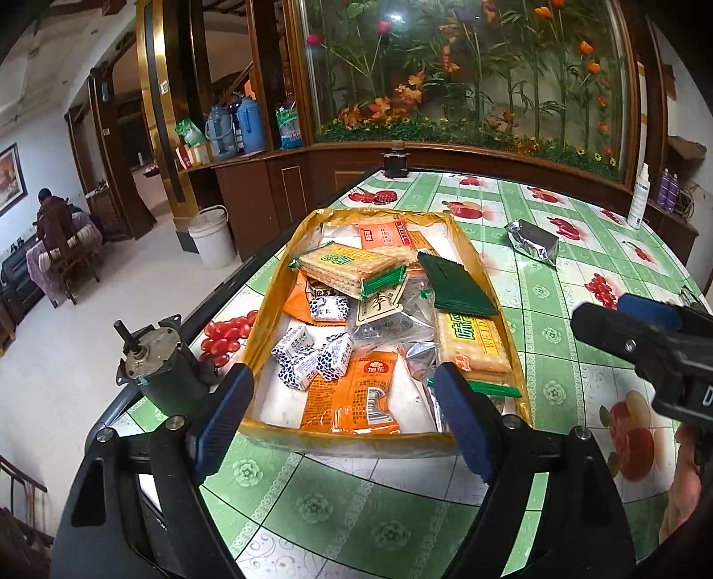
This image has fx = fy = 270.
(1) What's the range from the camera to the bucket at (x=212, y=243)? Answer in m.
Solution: approx. 1.726 meters
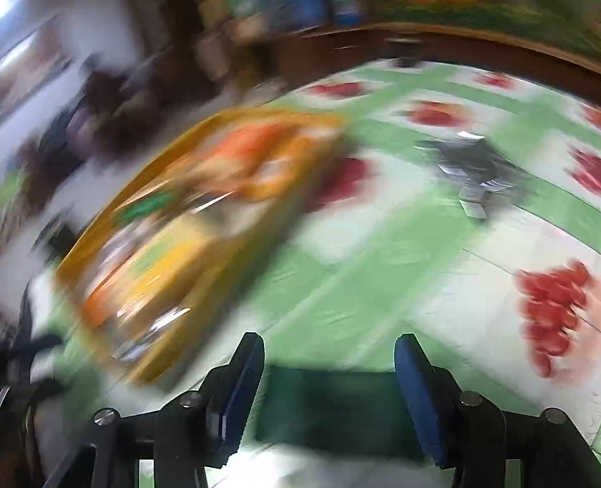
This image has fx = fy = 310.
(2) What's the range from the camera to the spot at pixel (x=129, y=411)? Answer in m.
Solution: approx. 0.164 meters
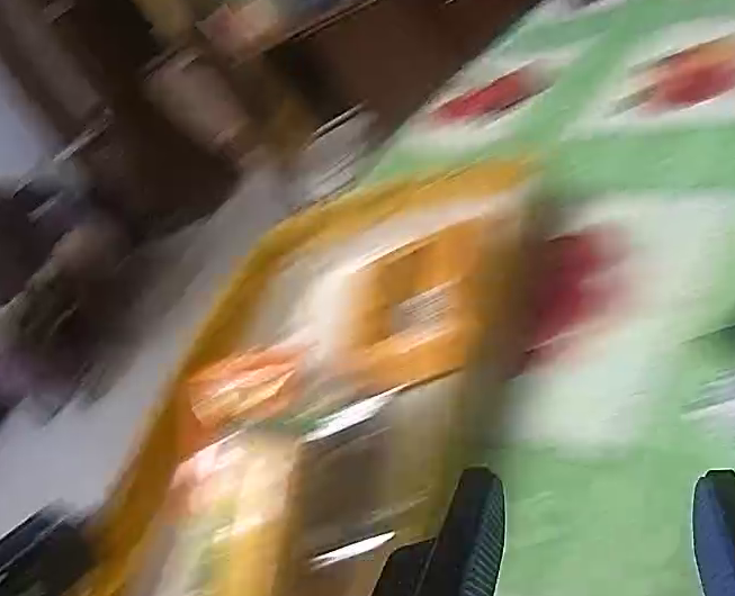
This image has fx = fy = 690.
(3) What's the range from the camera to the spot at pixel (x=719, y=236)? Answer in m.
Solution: approx. 0.254 meters
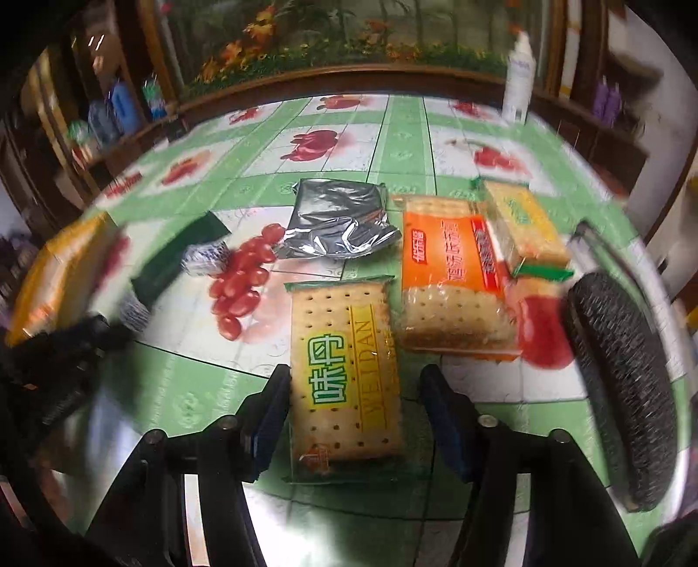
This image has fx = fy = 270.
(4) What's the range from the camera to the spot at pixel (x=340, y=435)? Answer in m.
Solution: approx. 0.097 meters
